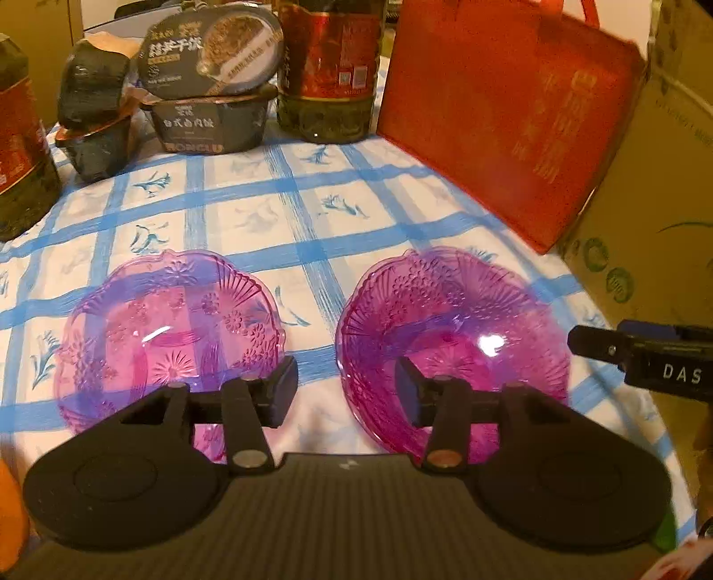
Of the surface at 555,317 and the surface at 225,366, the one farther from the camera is the surface at 555,317.
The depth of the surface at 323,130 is 447 millimeters.
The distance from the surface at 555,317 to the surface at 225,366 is 308 millimeters.
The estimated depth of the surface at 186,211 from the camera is 336 millimeters.
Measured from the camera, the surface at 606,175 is 269 millimeters away.
